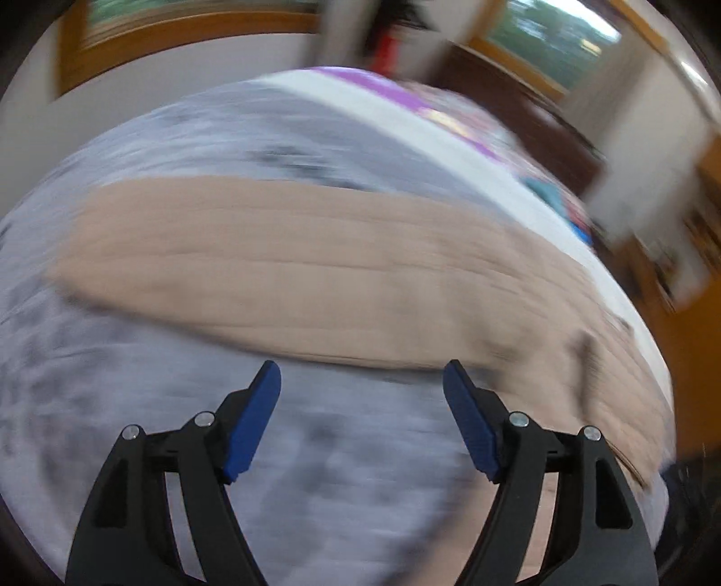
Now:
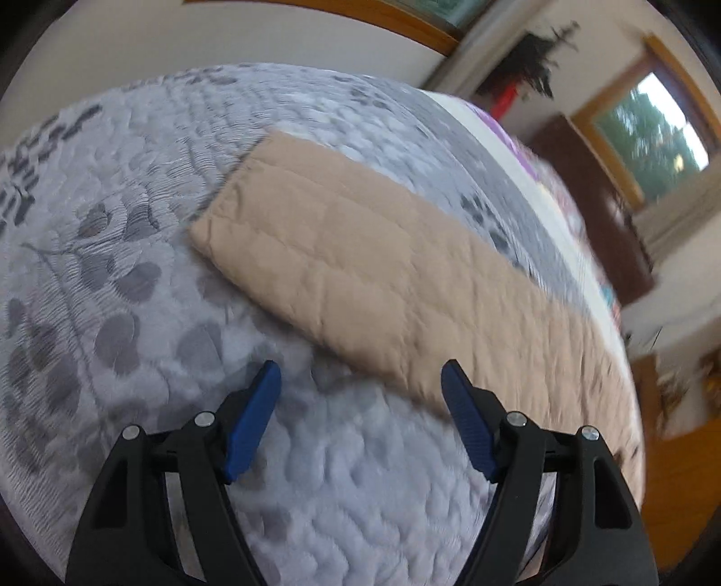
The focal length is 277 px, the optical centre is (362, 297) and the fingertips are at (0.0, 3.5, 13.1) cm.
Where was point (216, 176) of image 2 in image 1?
[54, 236]
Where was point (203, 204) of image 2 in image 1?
[53, 258]
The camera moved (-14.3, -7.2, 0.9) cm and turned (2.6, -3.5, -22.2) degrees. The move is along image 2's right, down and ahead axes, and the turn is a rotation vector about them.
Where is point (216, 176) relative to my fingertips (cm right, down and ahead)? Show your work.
Match in image 1: (54, 236)
Lens distortion: too large to triangulate
Estimated depth ≈ 15.6 cm
Right of the camera ≈ -9.9 cm
Down from the camera ≈ -8.2 cm
Offset = (right, down, depth) - fingertips = (-9.9, -8.2, 15.6) - (0.0, 3.5, 13.1) = (-9.9, -11.7, 2.5) cm
Between the fingers? no
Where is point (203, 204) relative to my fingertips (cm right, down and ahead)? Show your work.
Match in image 1: (53, 258)
Lens distortion: too large to triangulate
Estimated depth ≈ 14.3 cm
Right of the camera ≈ -9.8 cm
Down from the camera ≈ -5.7 cm
Offset = (right, down, depth) - fingertips = (-9.8, -5.7, 14.3) - (0.0, 3.5, 13.1) = (-9.8, -9.2, 1.2) cm
Between the fingers? no
